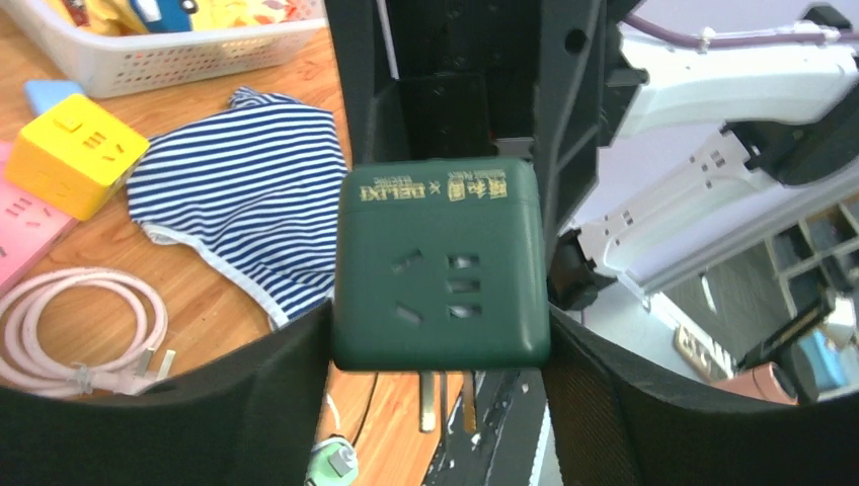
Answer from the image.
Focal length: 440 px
1. Distance the end effector must still advance to draw even with the yellow cube, in millimeters?
166 mm
2. Should you shift left or right to be lined up with the power strip located at x=33, y=223?
left
3. quick check: the yellow cube left or right of the tool tip
left
4. Still short of the power strip located at x=33, y=223 after the jaws advance 80 mm straight ahead?
yes
